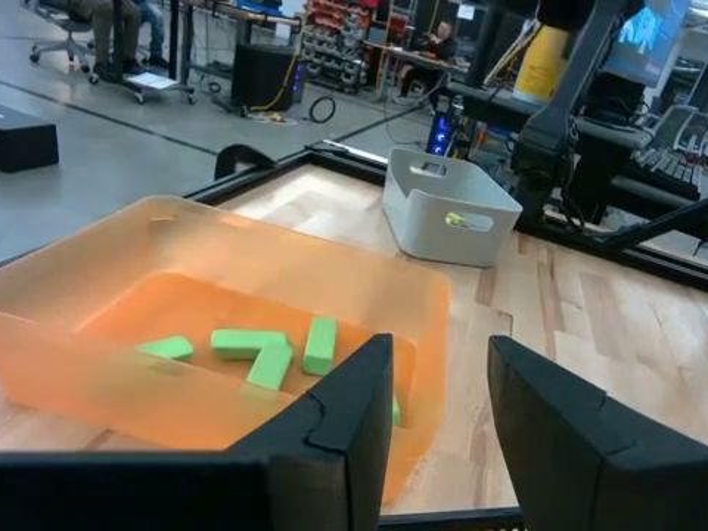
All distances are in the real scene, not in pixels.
Operator: Now find how far point (683, 353) is from point (379, 67).
Robot: 152.9 inches
Operator: Can you tell if point (269, 382) is closer to the camera than point (668, 217)? Answer yes or no.
Robot: yes
Operator: Please give distance of point (269, 382) from point (606, 142).
Robot: 30.8 inches
Operator: I'm wondering how far point (251, 68) is from point (157, 427).
Robot: 136.5 inches
Operator: which one closer to camera, point (251, 68) or point (379, 67)?
Robot: point (251, 68)
Operator: From where the camera sits, does point (157, 427) lie nearer than point (606, 142)? Answer yes or no.
Robot: yes
Operator: What's the depth to point (683, 353)?
Robot: 18.1 inches
